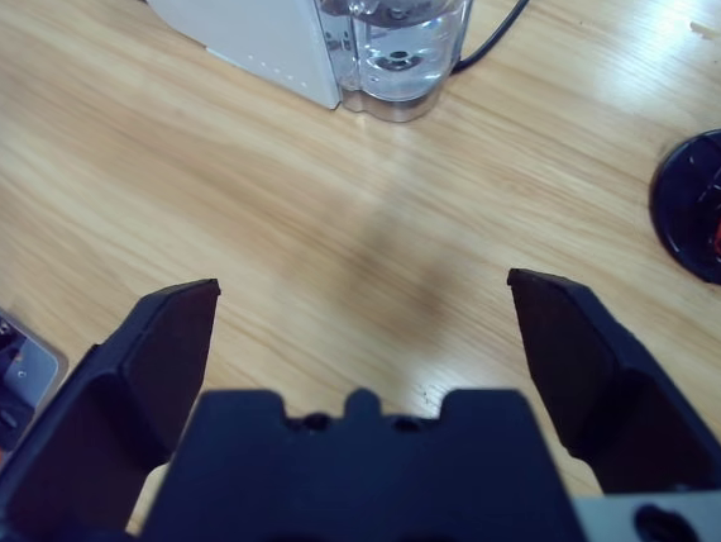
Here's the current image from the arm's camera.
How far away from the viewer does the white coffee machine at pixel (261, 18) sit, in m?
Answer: I'd estimate 0.240 m.
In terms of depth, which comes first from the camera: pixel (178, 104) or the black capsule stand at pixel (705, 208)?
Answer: Going with the black capsule stand at pixel (705, 208).
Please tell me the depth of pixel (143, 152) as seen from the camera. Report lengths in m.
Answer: Depth: 0.313 m.
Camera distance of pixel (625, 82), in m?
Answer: It's 0.280 m away.
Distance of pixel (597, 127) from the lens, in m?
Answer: Close to 0.276 m.
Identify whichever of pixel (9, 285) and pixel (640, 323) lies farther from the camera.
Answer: It would be pixel (9, 285).
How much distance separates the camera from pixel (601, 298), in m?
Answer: 0.252 m, roughly.
